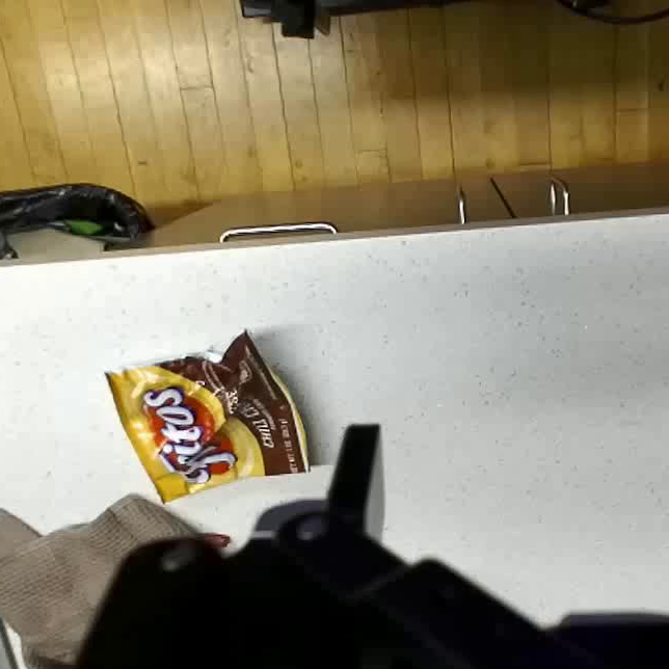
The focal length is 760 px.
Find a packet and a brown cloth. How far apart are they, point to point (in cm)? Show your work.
Packet: pixel (209, 413), depth: about 54.6 cm
Brown cloth: pixel (37, 578), depth: about 57.3 cm
Offset in the image plane: about 18.5 cm
Depth offset = 57.3 - 54.6 = 2.7 cm
Distance = sqrt(offset in the image plane^2 + depth offset^2) = sqrt(18.5^2 + 2.7^2) = 18.7 cm
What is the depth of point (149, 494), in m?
0.607
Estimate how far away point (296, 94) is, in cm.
133.3
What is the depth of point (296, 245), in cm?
54.2
